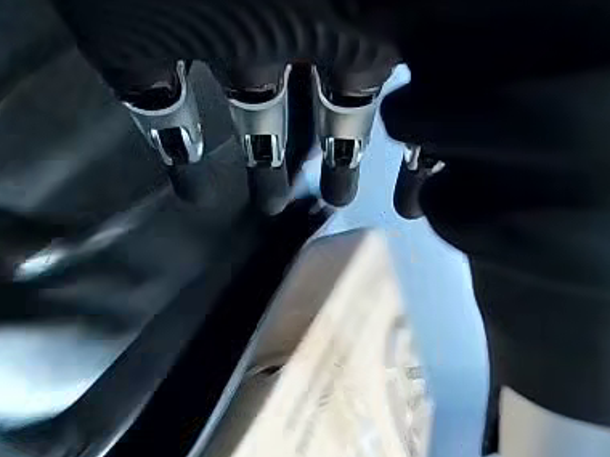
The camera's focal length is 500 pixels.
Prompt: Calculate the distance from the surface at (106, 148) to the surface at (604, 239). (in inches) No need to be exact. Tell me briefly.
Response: The distance from the surface at (106, 148) to the surface at (604, 239) is 6 inches.

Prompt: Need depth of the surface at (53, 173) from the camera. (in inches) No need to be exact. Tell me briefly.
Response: The camera sees the surface at (53, 173) at a depth of 6 inches.

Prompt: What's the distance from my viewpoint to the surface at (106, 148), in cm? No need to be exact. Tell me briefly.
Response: Measured from the camera, the surface at (106, 148) is 16 centimetres away.

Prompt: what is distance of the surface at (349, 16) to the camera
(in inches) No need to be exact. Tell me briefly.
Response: The distance from the camera to the surface at (349, 16) is 3 inches.

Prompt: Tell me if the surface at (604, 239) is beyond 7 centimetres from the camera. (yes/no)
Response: no

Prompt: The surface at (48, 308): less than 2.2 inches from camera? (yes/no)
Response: no

